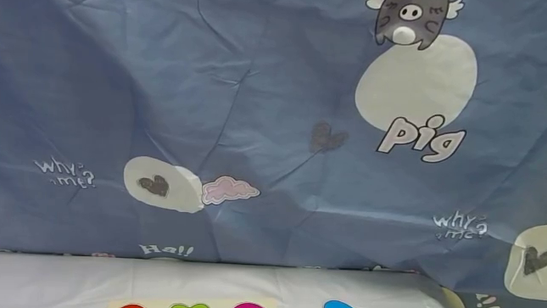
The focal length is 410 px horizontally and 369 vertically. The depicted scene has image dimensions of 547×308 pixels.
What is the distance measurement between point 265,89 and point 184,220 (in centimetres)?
27.5

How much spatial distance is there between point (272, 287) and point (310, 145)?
1.143 ft

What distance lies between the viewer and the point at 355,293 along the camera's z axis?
78.0 centimetres

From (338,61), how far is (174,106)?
0.636ft

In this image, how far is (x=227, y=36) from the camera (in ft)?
1.492

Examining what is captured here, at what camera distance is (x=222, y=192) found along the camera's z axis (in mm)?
599

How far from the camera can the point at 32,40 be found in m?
0.394

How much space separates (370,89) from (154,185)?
0.319 metres

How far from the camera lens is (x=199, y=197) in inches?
22.20

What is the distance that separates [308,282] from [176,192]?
37.2cm

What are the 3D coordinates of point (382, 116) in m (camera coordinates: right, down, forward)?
(0.136, -0.050, 0.552)

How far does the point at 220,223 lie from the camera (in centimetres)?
64.2

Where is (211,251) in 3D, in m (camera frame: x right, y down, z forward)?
(-0.111, 0.196, 0.713)

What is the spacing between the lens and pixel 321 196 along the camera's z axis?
611 millimetres

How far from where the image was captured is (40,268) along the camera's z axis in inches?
25.74

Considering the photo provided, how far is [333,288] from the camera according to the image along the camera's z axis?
2.550 feet

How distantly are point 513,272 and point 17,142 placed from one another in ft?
2.489

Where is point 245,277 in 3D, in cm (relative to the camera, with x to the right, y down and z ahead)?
(-5.2, 26.3, 75.4)
